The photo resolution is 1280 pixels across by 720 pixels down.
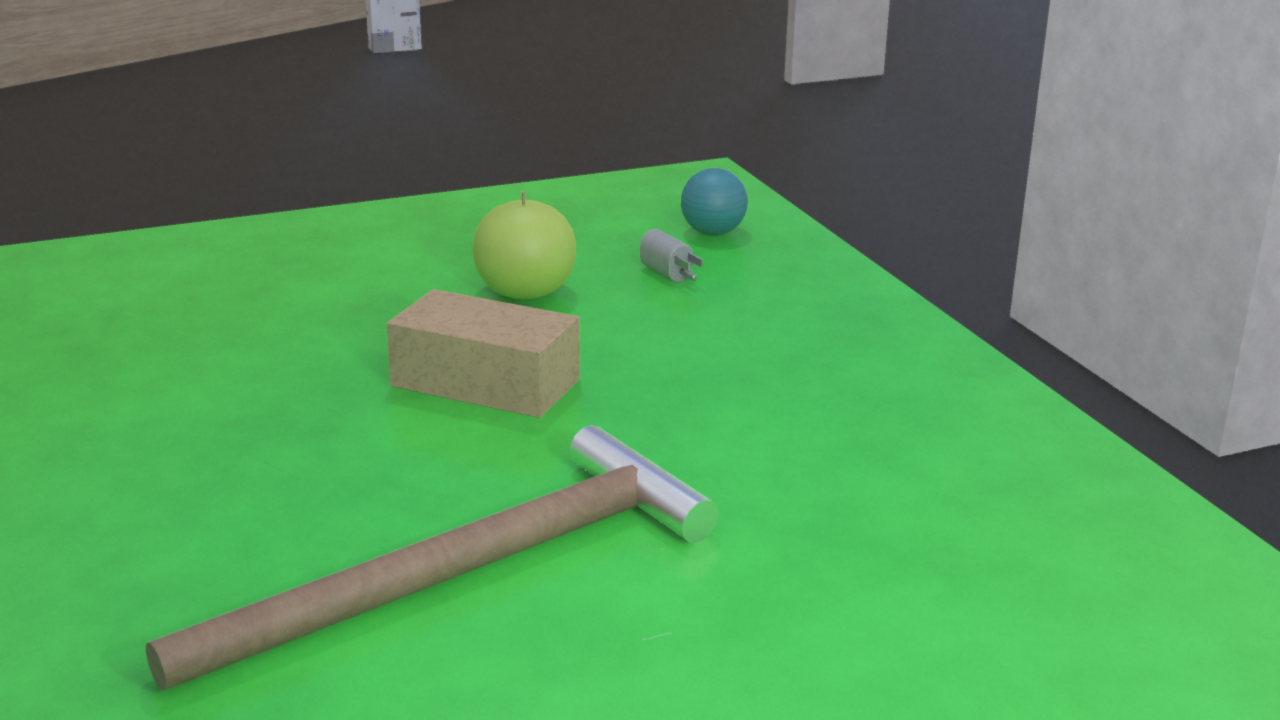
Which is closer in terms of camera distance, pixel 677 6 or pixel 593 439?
pixel 593 439

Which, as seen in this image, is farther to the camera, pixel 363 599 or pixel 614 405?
pixel 614 405

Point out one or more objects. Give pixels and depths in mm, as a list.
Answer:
- box (484, 352): 1017 mm
- plug (668, 256): 1214 mm

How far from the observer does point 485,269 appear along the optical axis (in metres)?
1.166

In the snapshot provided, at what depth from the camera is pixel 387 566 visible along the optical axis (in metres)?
0.820

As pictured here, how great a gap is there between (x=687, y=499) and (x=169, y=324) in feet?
1.538

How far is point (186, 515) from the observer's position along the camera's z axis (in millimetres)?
909

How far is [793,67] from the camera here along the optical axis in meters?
4.117

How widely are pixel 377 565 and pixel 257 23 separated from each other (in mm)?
3950

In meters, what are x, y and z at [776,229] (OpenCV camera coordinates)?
(0.117, -0.112, 1.335)

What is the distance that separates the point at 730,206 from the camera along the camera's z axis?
128.7 centimetres

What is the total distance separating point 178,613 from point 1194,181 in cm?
186.8

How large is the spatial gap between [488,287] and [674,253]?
147mm

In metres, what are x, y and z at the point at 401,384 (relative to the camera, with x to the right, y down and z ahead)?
(-0.162, 0.017, 1.055)

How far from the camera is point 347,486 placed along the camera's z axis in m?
0.941

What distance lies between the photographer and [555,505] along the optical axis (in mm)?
878

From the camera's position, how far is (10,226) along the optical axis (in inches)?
124.02

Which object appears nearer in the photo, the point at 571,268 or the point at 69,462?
the point at 69,462
